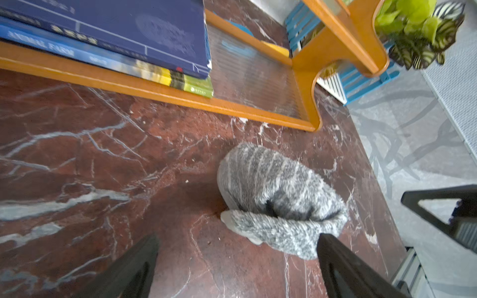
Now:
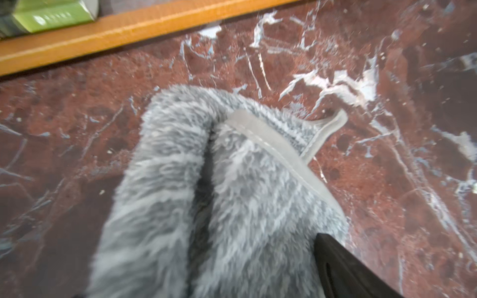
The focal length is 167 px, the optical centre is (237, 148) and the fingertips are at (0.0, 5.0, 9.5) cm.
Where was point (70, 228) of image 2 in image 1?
[167, 197]
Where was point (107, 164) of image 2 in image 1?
[191, 166]
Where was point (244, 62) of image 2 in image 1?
[255, 139]
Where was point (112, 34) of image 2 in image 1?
[218, 108]
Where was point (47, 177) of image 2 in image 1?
[156, 162]
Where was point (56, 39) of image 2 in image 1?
[194, 99]
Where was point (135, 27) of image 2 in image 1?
[226, 110]
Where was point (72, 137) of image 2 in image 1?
[174, 144]
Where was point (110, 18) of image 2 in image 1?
[216, 99]
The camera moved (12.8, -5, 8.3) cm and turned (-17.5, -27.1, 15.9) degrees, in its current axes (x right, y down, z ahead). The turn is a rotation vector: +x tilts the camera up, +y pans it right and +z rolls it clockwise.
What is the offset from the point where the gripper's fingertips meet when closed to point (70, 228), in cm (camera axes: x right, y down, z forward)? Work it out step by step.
Same point in image 1: (167, 197)
Lens distortion: small
Without the rotation = (167, 197) rotated by (17.5, 27.1, -15.9) degrees = (258, 148)
Disparity in x = 258 - 70 = 188 px
Pixels from centre = 258 - 237 = 21 px
Depth = (focal length · move right - pixels from centre · move ahead) / disparity = (167 · 12.8 - 21 · 8.3) / 188 = (2137.6 - 174.3) / 188 = 1963.3 / 188 = 10.4 cm
Right of the camera ≈ -10.4 cm
Down from the camera ≈ 4.8 cm
From the fingertips = (right, down, depth) - fingertips = (-10.4, 4.8, 10.4) - (0.0, 5.0, 9.5) = (-10.4, -0.2, 0.9) cm
Between the fingers? no
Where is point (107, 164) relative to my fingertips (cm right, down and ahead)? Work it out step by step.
Same point in image 1: (191, 166)
Lens distortion: small
Without the rotation = (191, 166) rotated by (17.5, 27.1, -15.9) degrees = (271, 115)
Disparity in x = 271 - 107 = 164 px
Pixels from centre = 271 - 237 = 34 px
Depth = (focal length · move right - pixels from centre · move ahead) / disparity = (167 · 12.8 - 34 · 8.3) / 164 = (2137.6 - 282.2) / 164 = 1855.4 / 164 = 11.3 cm
Right of the camera = (x - centre x) · depth / focal length = (107 - 237) · 11.3 / 167 = -8.8 cm
Down from the camera = (y - centre y) · depth / focal length = (164 - 148) · 11.3 / 167 = 1.1 cm
From the fingertips = (right, down, depth) - fingertips = (-8.8, 1.1, 11.3) - (0.0, 5.0, 9.5) = (-8.8, -3.9, 1.8) cm
Between the fingers? no
